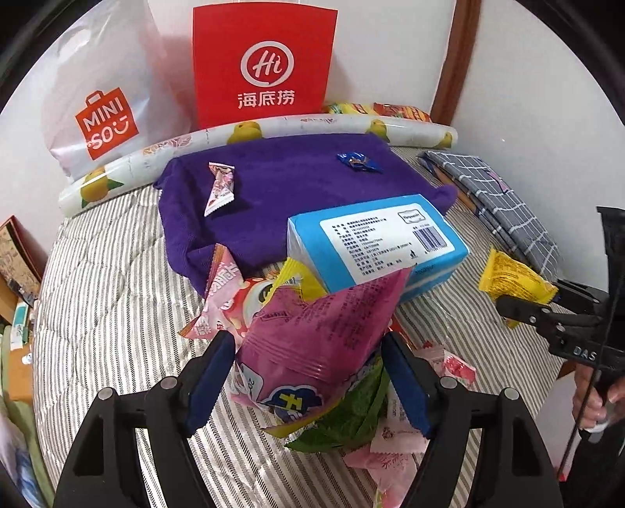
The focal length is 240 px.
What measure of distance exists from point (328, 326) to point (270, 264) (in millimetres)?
141

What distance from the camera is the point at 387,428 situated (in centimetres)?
13.4

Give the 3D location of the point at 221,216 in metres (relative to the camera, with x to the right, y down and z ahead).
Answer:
(-0.100, -0.064, 0.259)

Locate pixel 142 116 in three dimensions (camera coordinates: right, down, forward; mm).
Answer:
(-235, -220, 224)

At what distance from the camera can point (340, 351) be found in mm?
94

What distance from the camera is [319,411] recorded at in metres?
0.10

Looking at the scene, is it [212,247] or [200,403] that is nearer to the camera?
[200,403]

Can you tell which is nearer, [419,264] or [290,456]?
[290,456]

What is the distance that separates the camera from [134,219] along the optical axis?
25.4 cm

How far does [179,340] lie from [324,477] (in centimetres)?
16.0

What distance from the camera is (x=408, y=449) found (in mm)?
126

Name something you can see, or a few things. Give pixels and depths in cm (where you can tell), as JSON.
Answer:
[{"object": "magenta snack bag", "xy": [320, 336], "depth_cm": 9.4}, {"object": "white Miniso bag", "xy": [106, 110]}, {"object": "red paper bag", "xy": [264, 63]}, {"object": "lemon-print roll", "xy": [156, 156], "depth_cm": 26.3}, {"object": "purple towel", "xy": [297, 188], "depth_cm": 30.6}, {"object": "green bag", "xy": [344, 414], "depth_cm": 11.4}]

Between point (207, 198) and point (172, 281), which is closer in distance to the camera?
point (172, 281)

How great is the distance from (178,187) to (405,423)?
1.030 ft

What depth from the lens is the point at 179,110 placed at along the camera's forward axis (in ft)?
0.93

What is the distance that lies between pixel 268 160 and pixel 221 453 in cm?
36.6

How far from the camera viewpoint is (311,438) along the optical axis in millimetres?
110

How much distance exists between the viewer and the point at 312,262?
0.17 meters
